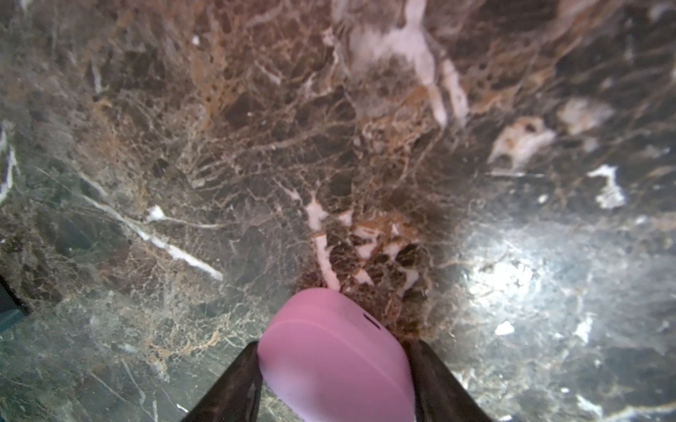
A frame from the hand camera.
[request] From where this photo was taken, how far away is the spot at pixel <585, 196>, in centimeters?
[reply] About 6.7 cm.
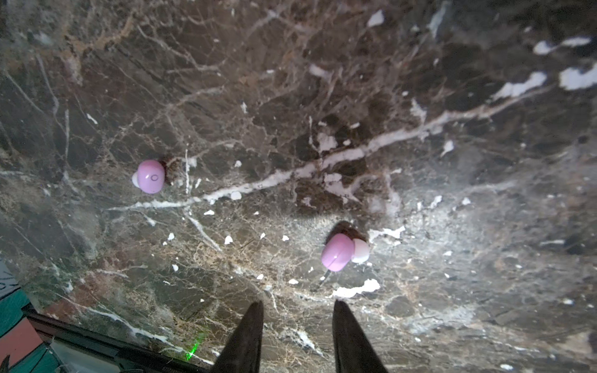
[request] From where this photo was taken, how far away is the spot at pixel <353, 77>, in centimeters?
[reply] About 9.6 cm.
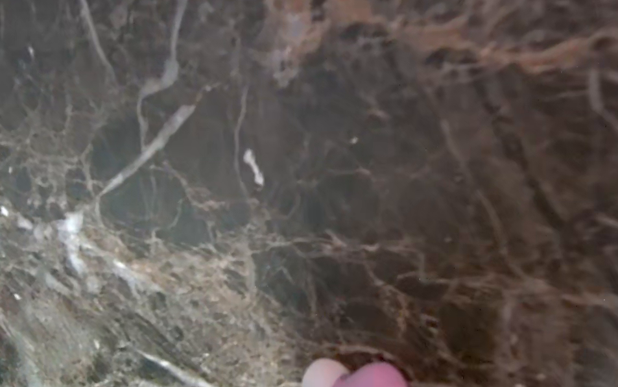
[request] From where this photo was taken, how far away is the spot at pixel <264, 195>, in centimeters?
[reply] About 11.6 cm.
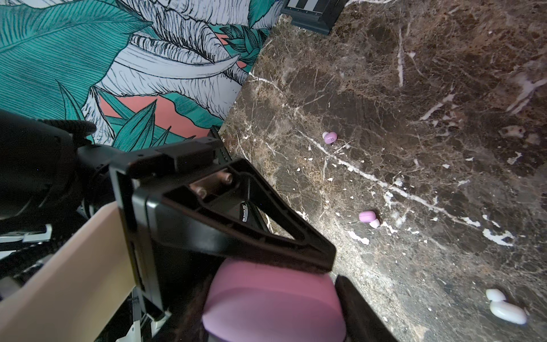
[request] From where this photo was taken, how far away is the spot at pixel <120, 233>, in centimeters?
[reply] About 9.7 cm.
